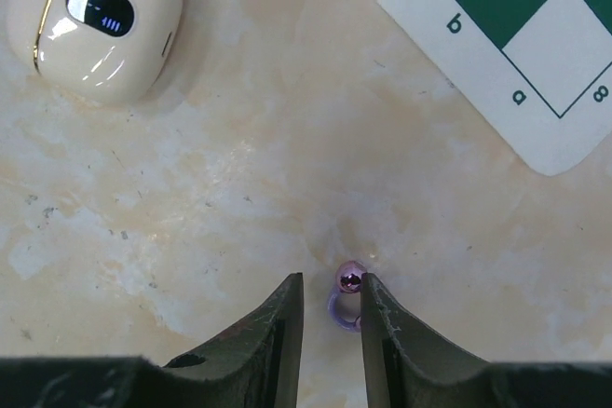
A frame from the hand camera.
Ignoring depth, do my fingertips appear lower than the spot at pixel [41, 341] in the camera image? No.
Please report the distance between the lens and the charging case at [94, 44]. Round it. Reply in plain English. 12 cm, roughly.
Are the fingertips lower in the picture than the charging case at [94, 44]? Yes.
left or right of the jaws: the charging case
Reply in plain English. Left, judging by the image.
